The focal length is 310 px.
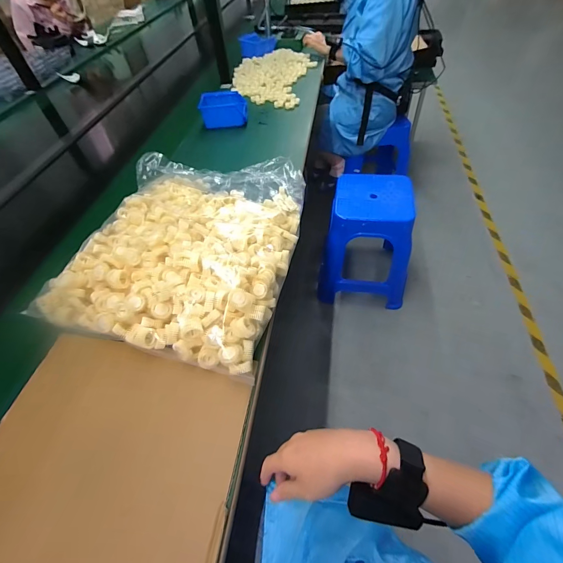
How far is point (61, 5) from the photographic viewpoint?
1.942 m

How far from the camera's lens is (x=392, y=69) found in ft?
4.184

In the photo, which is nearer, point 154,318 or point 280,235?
point 154,318

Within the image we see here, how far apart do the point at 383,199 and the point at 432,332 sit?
619 mm

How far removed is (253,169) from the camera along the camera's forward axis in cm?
72.9

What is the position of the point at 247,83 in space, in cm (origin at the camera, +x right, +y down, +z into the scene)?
(-13.5, -77.6, 120.7)

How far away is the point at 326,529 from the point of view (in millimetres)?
436

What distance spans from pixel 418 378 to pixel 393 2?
4.690 feet

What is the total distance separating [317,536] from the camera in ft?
1.418

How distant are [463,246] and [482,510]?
63.35 inches

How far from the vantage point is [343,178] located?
1287 mm

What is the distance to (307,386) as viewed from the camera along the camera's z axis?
3.898 feet

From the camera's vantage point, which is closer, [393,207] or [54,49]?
[393,207]

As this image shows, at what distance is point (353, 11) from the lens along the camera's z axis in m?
1.251

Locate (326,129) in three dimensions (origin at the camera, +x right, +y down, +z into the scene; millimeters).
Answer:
(225, -752, 1530)

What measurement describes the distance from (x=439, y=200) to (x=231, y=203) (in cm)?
164.7

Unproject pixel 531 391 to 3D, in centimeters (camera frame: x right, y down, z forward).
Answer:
(88.9, 39.2, 109.8)

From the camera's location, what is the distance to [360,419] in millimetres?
1139

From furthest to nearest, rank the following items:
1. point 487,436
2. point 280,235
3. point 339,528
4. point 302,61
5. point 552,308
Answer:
point 552,308 > point 302,61 > point 487,436 > point 280,235 > point 339,528

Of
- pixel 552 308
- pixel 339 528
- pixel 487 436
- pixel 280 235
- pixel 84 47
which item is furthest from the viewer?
pixel 84 47

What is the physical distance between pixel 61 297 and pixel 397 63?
1472 mm

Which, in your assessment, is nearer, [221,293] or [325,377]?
[221,293]

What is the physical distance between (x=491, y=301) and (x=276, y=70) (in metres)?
1.337
